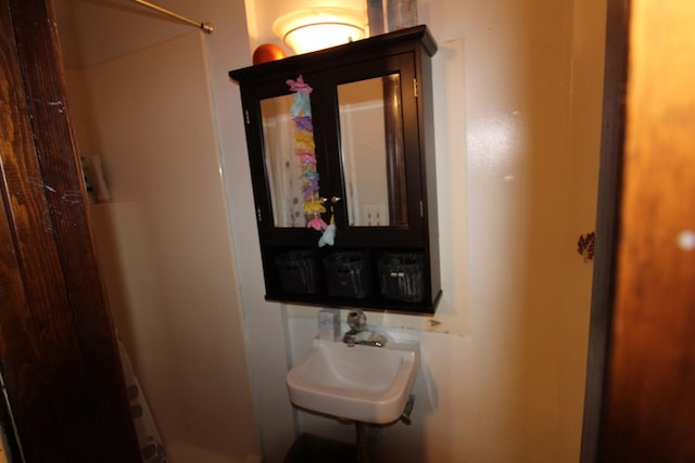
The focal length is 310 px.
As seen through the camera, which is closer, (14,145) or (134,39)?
(14,145)

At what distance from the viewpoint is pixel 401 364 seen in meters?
1.10

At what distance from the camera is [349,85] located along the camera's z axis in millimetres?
960

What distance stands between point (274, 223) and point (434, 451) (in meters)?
1.09

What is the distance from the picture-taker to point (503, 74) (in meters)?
0.91

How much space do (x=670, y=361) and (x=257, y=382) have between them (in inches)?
58.4

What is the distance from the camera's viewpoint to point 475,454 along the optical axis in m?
1.15

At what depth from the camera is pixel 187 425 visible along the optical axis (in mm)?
1698

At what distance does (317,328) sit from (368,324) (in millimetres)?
231

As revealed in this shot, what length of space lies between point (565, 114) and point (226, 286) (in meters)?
1.41

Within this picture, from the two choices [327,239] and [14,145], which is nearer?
[14,145]

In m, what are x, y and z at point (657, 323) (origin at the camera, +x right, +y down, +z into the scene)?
(0.28, 0.08, 0.28)

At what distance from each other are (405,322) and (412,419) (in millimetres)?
412

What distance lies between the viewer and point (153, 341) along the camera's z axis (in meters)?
1.66

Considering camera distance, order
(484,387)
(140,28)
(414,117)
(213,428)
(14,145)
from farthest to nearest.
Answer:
1. (213,428)
2. (140,28)
3. (484,387)
4. (414,117)
5. (14,145)

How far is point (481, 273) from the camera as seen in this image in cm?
104

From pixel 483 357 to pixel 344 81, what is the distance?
3.36 feet

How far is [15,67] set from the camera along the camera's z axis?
0.40 metres

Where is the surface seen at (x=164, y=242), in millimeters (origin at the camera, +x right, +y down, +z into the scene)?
(-910, 54, 1539)

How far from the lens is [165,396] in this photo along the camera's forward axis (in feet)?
5.54

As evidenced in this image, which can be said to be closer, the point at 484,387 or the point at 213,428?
the point at 484,387

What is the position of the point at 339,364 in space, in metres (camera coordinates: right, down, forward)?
(-0.03, 0.52, 1.21)

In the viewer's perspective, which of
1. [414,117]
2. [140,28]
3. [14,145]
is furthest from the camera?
[140,28]
